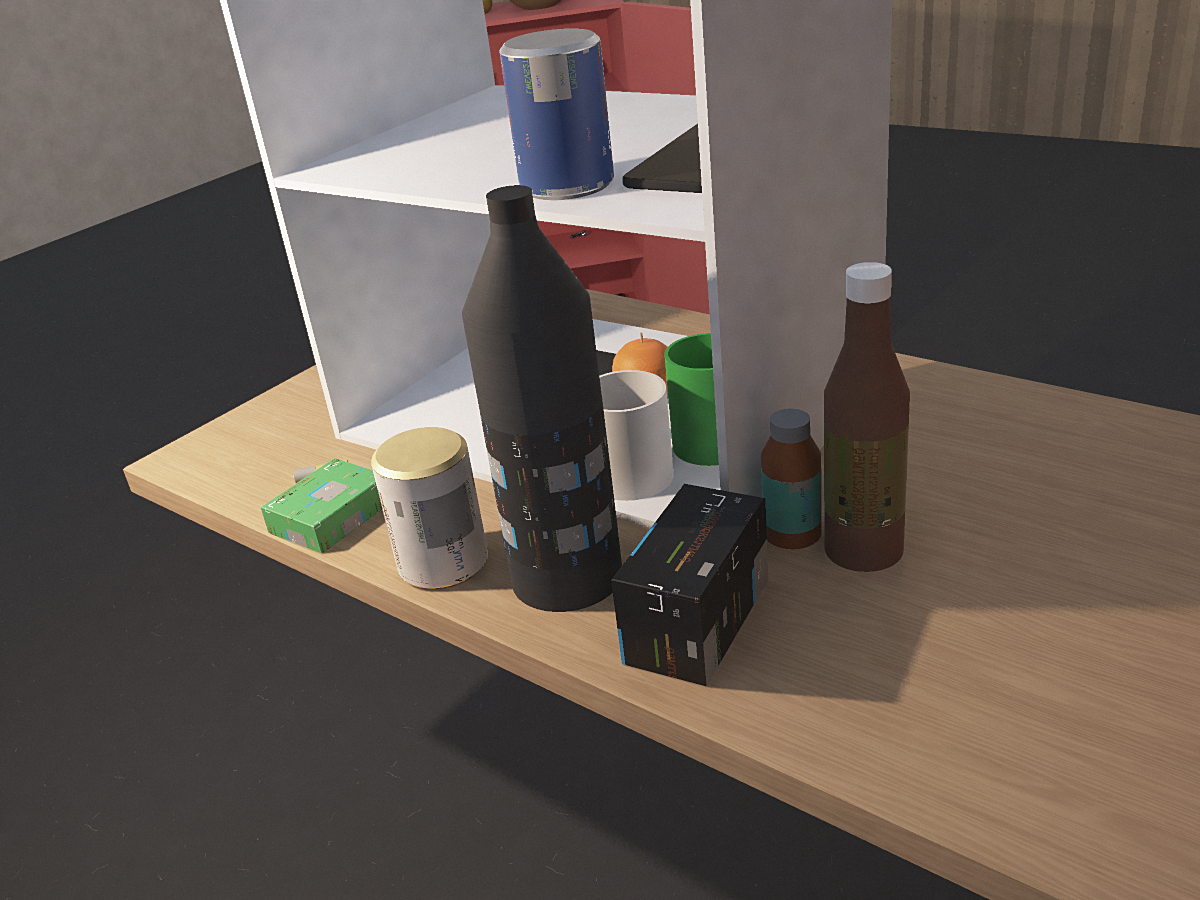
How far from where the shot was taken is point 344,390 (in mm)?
1104

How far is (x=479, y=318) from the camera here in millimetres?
739

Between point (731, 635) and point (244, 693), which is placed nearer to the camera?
point (731, 635)

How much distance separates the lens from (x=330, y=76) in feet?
3.307

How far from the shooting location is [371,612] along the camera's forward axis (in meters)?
1.868

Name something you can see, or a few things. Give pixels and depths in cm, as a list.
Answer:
- bottle [791, 481]: 85.1 cm

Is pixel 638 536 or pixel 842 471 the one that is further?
pixel 638 536

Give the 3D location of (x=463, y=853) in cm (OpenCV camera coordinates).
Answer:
(-17.3, 51.1, 142.4)

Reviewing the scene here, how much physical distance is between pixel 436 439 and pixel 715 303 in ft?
0.798

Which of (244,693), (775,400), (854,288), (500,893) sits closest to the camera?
(854,288)

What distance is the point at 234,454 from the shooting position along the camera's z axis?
111.2 cm

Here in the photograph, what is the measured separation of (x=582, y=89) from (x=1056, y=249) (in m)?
2.360

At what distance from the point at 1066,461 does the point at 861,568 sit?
0.233 m

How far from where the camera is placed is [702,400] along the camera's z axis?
0.954 meters

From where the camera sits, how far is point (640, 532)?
3.034ft

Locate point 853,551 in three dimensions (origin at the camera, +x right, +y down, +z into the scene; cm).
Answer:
(19.0, 7.6, 84.3)

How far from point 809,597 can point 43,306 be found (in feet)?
10.029

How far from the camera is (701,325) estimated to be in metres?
1.252
